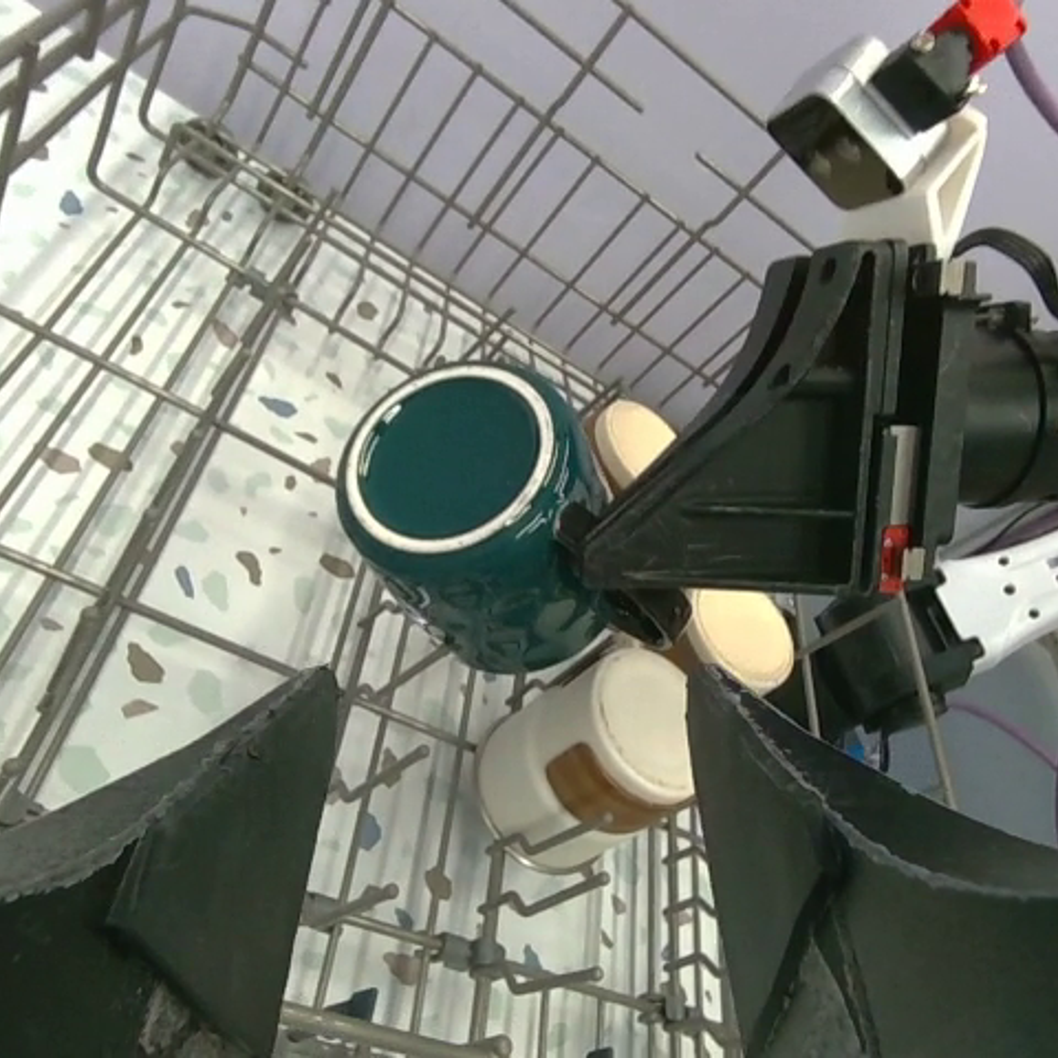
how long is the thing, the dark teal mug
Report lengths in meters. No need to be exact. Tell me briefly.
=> About 0.11 m.
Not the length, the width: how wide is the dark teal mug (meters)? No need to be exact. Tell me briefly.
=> Probably around 0.08 m.
